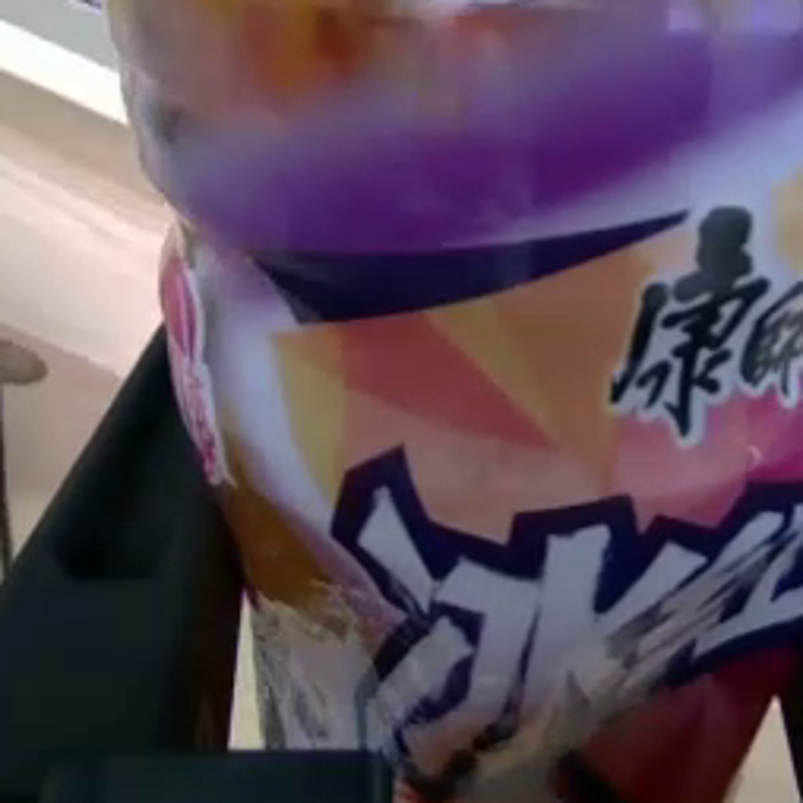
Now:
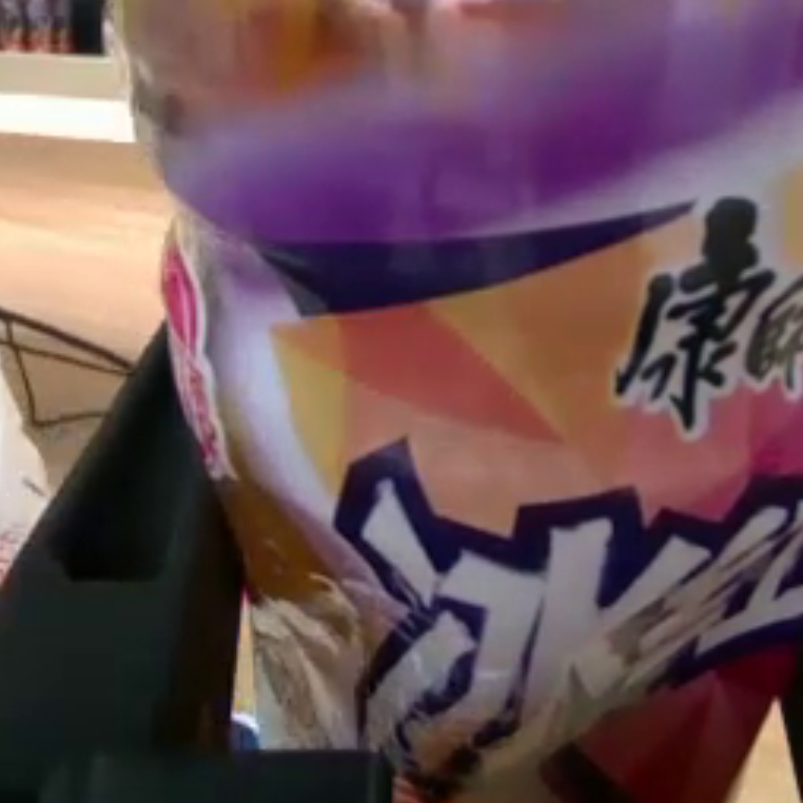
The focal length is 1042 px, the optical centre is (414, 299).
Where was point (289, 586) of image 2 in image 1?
on the gripper
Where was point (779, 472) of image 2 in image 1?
on the gripper
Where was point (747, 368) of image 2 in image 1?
on the gripper
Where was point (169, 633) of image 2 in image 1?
on the gripper
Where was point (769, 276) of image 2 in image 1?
on the gripper
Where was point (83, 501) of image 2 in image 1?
on the gripper
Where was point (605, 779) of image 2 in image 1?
on the gripper
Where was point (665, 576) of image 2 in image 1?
on the gripper
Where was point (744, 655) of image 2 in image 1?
on the gripper
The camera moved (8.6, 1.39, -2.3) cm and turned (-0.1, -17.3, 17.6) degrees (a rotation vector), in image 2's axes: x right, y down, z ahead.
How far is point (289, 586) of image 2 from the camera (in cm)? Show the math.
Same point in image 1: it moves with the camera, so can't triangulate
Estimated depth ≈ 8.2 cm
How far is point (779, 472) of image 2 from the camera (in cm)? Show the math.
Same point in image 1: it moves with the camera, so can't triangulate
Estimated depth ≈ 7.1 cm
